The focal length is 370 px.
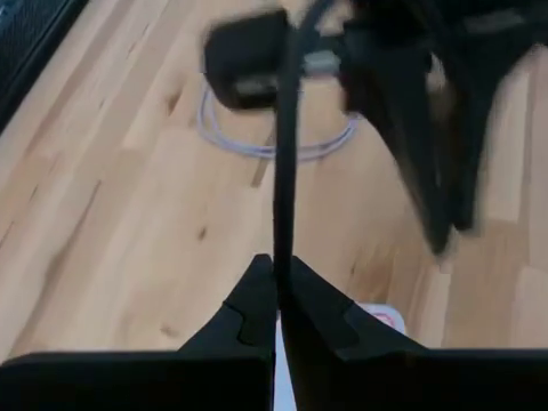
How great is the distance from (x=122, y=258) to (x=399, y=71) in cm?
30.8

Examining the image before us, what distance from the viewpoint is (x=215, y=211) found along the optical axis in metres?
0.383

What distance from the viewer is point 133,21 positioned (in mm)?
514

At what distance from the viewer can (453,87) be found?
0.179 metres

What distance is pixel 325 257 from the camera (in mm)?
353

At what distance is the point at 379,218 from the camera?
0.367 metres

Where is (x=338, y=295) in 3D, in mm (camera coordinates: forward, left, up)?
(79, -13, -19)

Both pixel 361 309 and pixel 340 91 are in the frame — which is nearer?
pixel 361 309

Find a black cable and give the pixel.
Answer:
[276, 217]

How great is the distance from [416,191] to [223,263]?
0.721ft

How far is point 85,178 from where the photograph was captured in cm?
41.4

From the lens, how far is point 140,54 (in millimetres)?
489

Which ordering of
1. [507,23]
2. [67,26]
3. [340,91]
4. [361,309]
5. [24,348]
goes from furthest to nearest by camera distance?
[67,26], [340,91], [24,348], [507,23], [361,309]

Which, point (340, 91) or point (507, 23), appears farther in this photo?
point (340, 91)

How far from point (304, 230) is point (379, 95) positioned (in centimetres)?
20.2

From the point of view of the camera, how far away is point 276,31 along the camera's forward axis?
17.6 cm

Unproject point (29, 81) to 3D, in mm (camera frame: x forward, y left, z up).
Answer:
(474, 333, 169)

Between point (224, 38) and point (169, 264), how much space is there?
0.240 meters
